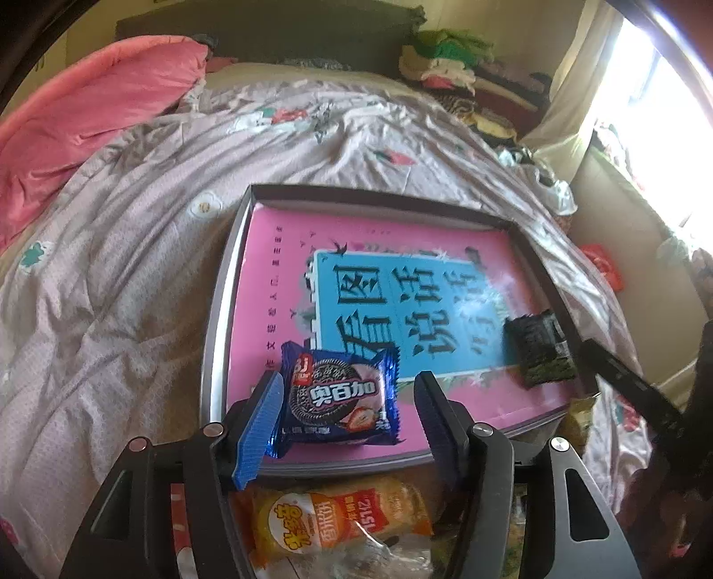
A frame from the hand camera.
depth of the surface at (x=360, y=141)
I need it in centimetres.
about 40.0 centimetres
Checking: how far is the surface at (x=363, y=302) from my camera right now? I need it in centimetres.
about 20.7 centimetres
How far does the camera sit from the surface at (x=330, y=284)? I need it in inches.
about 8.3 inches
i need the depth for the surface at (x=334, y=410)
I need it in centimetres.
about 13.2 centimetres
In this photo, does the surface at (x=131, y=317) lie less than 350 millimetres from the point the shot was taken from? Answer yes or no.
yes
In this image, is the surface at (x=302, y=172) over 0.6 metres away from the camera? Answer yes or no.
no
